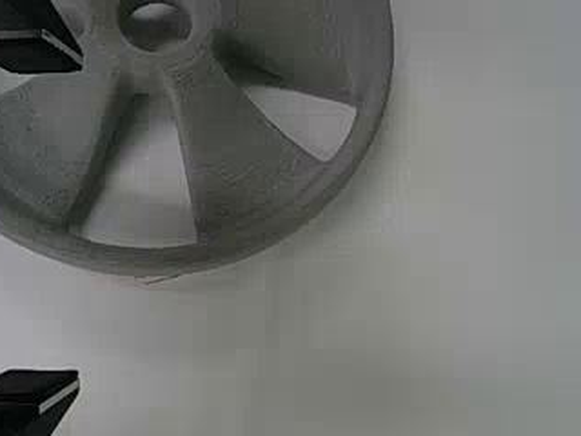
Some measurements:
* **camera depth of the wheel at (x=222, y=182):** 24 cm
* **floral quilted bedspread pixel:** Not visible
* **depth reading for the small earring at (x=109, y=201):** No small earring in view
